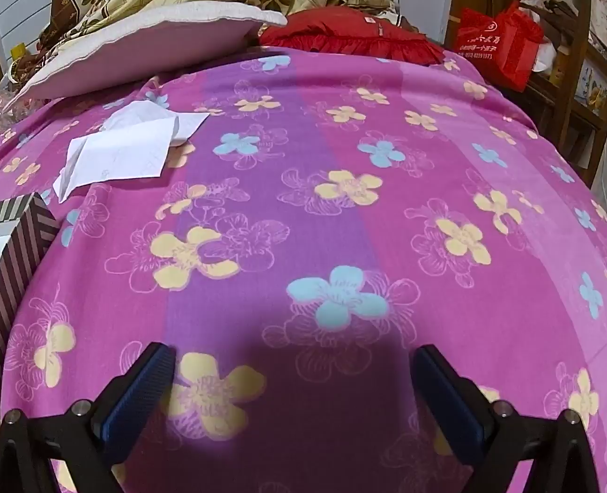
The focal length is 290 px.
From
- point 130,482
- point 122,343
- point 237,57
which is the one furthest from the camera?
point 237,57

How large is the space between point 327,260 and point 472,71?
559mm

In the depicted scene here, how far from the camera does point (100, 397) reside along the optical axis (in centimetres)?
6.2

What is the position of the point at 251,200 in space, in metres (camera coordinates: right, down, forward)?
(-0.031, -0.029, 0.172)

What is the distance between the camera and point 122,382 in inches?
2.84

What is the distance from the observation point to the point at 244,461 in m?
0.08

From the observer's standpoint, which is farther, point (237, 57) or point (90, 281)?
point (237, 57)

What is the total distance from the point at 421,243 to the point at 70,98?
0.60 metres

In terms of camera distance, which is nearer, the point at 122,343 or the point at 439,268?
the point at 122,343

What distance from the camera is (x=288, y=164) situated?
19.8cm

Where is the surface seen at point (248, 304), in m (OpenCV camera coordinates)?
(-0.025, 0.026, 0.127)

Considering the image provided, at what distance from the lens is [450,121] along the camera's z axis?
27.9 centimetres

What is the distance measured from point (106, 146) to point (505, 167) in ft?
1.19

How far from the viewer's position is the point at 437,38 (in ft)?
2.62

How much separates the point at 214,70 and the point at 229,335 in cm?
32.7

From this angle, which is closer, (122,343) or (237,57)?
(122,343)

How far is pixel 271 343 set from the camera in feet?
0.38

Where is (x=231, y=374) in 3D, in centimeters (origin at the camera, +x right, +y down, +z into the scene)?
(-2.9, 5.2, 10.6)

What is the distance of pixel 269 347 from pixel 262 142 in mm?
164

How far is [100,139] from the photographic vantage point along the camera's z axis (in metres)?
0.19

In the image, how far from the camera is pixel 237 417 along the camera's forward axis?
0.10 metres

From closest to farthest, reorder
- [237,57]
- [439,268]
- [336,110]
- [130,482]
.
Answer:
[130,482], [439,268], [336,110], [237,57]

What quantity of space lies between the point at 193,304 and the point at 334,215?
0.303ft
